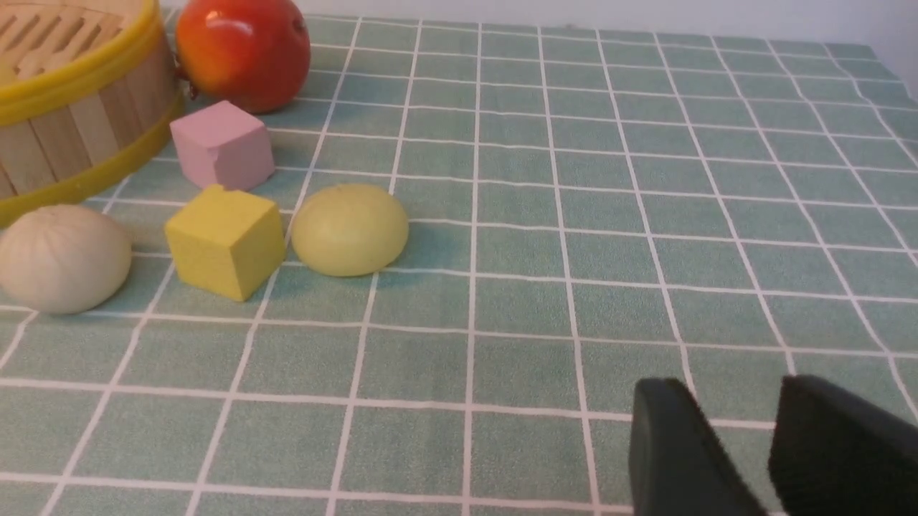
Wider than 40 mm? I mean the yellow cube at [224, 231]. yes
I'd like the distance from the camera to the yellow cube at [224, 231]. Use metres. 0.287 m
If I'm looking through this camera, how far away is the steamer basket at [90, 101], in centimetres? 33.3 cm
